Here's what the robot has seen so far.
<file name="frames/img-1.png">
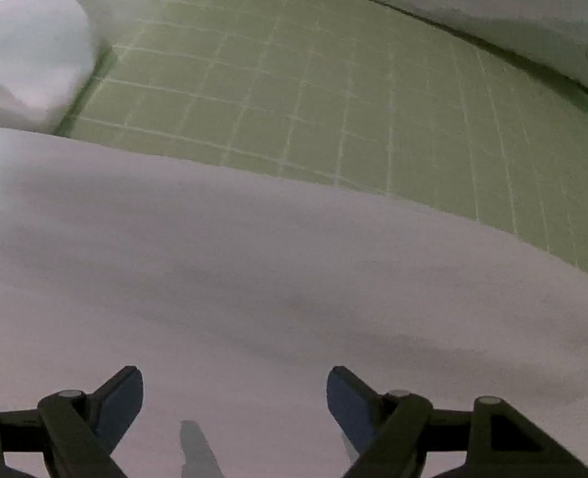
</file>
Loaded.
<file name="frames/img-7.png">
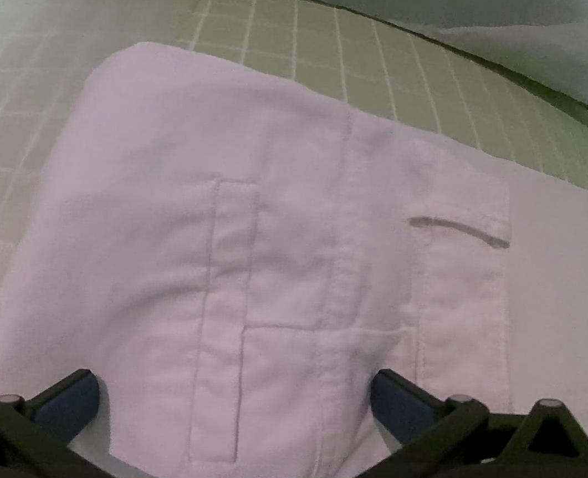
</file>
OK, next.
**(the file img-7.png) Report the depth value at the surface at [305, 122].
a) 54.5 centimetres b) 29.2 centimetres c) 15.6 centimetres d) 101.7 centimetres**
c

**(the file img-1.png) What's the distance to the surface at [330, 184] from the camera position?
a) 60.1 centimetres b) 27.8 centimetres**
b

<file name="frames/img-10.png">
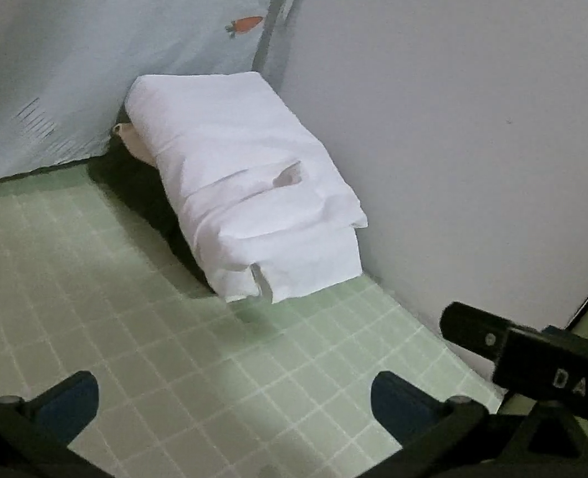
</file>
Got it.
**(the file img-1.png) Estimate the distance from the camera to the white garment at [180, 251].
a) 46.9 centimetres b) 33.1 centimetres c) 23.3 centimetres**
c

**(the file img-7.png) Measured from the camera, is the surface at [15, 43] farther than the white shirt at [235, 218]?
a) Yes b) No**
a

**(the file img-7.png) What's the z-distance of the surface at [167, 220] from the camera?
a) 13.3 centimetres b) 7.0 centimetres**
a

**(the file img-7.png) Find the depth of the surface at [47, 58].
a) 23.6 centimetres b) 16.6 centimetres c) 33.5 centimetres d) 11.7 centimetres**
a

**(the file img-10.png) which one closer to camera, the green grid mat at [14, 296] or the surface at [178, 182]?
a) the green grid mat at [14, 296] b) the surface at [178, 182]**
a

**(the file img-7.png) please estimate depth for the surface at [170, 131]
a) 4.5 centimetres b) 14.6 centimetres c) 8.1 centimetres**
b

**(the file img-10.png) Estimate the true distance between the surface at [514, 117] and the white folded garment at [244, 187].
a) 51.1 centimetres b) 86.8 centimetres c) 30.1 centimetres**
c

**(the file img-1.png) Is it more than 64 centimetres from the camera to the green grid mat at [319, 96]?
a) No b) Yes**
a

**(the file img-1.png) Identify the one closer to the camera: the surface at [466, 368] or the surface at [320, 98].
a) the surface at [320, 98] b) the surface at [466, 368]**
b

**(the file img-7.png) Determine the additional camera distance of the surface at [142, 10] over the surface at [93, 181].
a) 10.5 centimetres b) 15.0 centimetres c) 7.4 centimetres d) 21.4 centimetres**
b

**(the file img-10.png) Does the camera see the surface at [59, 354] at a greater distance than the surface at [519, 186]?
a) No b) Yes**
a

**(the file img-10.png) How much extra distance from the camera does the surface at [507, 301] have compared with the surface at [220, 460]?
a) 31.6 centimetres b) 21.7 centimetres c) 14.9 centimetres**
c

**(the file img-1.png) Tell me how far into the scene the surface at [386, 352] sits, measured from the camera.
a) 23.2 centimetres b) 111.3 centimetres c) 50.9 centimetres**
a

